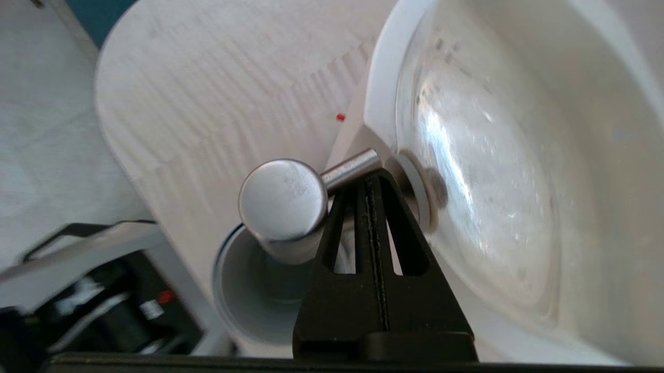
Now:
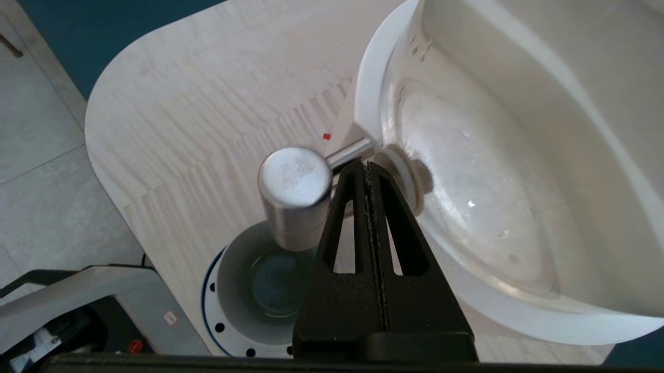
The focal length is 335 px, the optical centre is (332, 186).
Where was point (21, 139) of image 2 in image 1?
[50, 94]
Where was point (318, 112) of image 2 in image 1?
[337, 79]
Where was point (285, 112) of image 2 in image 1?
[301, 79]
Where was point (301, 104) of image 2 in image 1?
[319, 69]
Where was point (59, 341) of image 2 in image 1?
[102, 287]
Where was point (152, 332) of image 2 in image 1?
[180, 285]
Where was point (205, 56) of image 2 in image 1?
[215, 14]
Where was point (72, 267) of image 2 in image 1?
[107, 220]
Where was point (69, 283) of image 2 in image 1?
[102, 237]
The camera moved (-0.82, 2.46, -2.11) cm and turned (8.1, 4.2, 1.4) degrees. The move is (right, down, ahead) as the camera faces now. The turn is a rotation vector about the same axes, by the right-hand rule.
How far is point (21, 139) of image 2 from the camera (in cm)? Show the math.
Same point in image 1: (50, 94)
Lens distortion: small
Without the rotation = (50, 94) rotated by (-8.1, -4.2, -1.4) degrees = (12, 146)
Disparity in x = 12 − 21 = -9 px, too small to triangulate
Depth ≈ 108.9 cm
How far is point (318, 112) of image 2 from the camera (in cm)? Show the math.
Same point in image 1: (337, 79)
Lens distortion: small
Without the rotation = (337, 79) rotated by (-8.1, -4.2, -1.4) degrees = (311, 129)
Disparity in y = 129 − 112 = 17 px
Pixels from centre = 129 − 186 = -57 px
Depth = (focal length × move down − pixels from centre × move ahead) ÷ disparity = (335 × 2.46 − (-57) × (-2.11)) ÷ 17 = (824.1 − 120.27) ÷ 17 = 703.83 ÷ 17 = 41.4 cm
